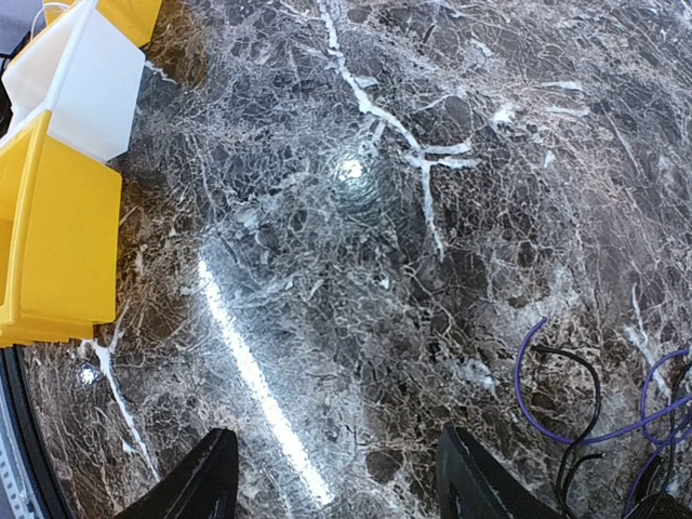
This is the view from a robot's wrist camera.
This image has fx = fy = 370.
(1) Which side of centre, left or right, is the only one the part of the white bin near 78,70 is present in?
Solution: left
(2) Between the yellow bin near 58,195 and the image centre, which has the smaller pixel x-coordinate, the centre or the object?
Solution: the object
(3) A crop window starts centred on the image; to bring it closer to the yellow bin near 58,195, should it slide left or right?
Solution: left
